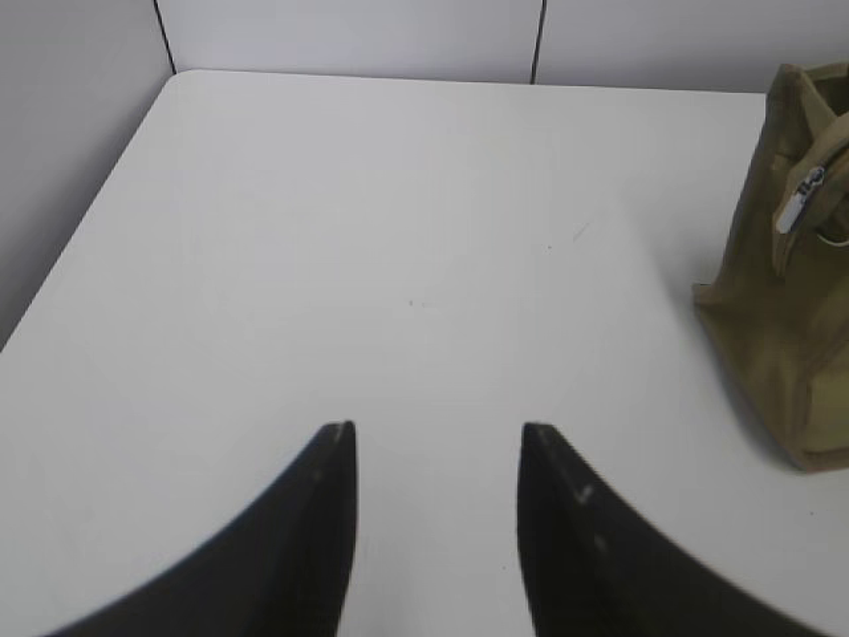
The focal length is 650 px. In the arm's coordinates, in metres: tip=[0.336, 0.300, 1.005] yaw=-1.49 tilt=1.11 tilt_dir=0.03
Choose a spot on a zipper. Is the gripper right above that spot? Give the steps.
Zipper: pixel (799, 205)
Going straight down, the gripper lands: below the picture
Gap right in the picture ≈ 0.192 m
Gap up in the picture ≈ 0.203 m
Picture right, in the arm's axes = (cos(yaw), sin(yaw)) = (cos(-1.49), sin(-1.49)) = (0.081, -0.997)
Picture up, in the arm's axes = (-sin(yaw), cos(yaw)) = (0.997, 0.081)
Move = gap right × picture right + gap up × picture up = 0.192 × (0.081, -0.997) + 0.203 × (0.997, 0.081) = (0.218, -0.175) m
Goal = tip + move = (0.336, 0.300) + (0.218, -0.175) = (0.554, 0.125) m
Length of the move = √(0.218² + (-0.175)²) = 0.280 m
Lined up (within 0.02 m)? 0.280 ≥ 0.02, so no
